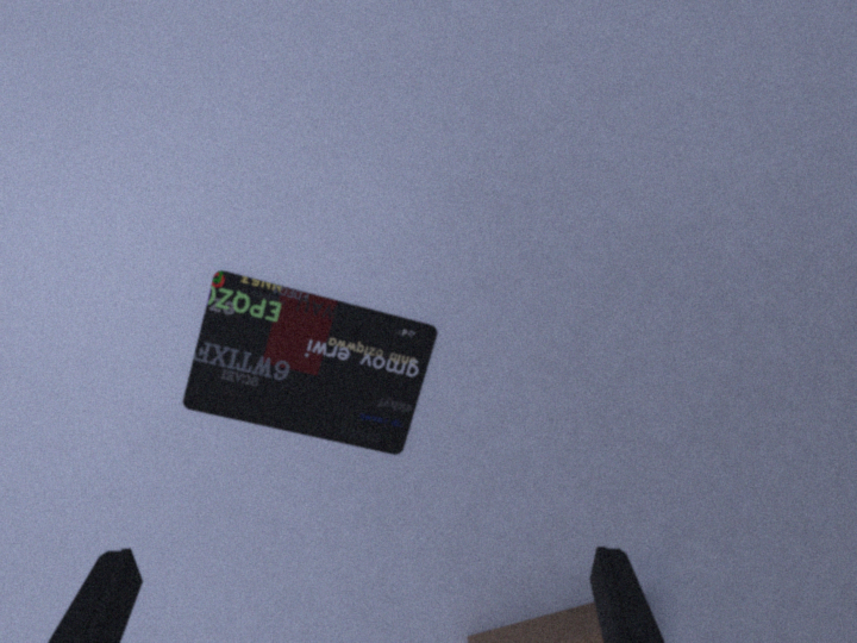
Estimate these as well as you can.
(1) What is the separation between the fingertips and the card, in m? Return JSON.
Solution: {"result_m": 0.152}
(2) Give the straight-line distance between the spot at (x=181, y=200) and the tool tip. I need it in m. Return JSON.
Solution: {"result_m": 0.172}
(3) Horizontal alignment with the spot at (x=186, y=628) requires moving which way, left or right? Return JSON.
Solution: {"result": "left"}
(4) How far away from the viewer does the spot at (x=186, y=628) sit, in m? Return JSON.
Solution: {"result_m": 0.282}
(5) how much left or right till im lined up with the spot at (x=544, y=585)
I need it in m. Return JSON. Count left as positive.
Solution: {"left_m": -0.061}
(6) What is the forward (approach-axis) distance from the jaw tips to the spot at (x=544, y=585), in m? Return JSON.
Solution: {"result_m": 0.107}
